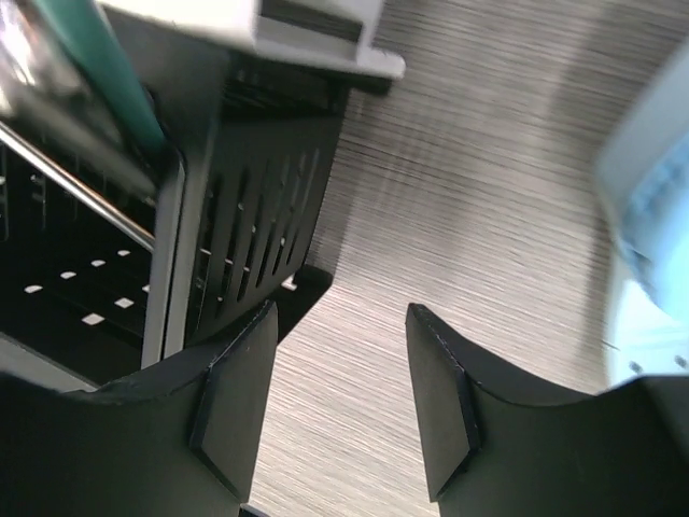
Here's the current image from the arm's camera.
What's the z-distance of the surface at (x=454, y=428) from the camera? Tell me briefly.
Maybe 8.2 centimeters.
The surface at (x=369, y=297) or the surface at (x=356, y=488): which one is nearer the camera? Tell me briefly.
The surface at (x=369, y=297), it seems.
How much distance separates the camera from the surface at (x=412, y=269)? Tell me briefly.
Maybe 21.2 centimeters.
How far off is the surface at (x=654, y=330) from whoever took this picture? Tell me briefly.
Depth: 16.5 centimeters.
